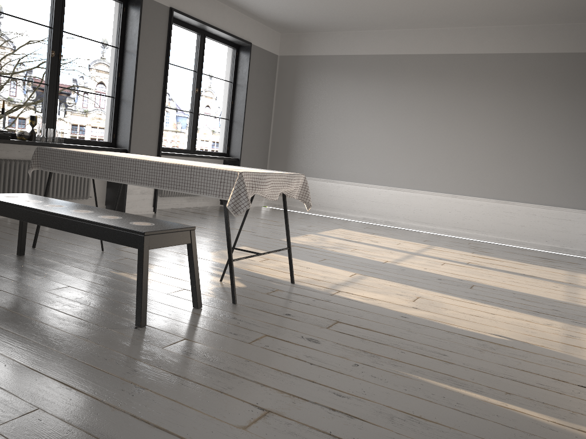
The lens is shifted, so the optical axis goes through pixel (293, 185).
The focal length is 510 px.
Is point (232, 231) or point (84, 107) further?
point (84, 107)

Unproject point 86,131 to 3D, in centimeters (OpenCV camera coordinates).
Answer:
(-1714, -442, 4205)

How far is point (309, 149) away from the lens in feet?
27.8

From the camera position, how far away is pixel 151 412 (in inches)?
66.5

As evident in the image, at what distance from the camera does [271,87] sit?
8670 mm

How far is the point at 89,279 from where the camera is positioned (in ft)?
10.5

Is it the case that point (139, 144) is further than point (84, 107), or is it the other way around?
point (84, 107)

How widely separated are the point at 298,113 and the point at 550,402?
22.6 feet

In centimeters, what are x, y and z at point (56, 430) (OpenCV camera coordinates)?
(-72, 75, 153)

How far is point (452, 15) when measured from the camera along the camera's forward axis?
6778 millimetres

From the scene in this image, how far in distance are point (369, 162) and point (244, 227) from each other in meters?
2.74

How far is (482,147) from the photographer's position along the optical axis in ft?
23.4

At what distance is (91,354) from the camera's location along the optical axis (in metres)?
2.09

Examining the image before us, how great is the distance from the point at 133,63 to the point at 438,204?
15.1ft

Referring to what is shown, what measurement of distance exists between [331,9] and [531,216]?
394cm

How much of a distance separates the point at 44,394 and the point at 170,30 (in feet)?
17.7

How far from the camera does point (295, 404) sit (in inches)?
72.6

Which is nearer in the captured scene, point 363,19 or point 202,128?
point 363,19

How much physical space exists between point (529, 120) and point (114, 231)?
6014 mm

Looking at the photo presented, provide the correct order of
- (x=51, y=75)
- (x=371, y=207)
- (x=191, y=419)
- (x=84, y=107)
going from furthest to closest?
(x=84, y=107) > (x=371, y=207) > (x=51, y=75) > (x=191, y=419)

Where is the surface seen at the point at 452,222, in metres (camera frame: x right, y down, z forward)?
(2.31, 0.55, 7.33)

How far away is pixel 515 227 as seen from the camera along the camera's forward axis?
22.7 ft

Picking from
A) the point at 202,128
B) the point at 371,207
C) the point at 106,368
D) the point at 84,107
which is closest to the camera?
the point at 106,368
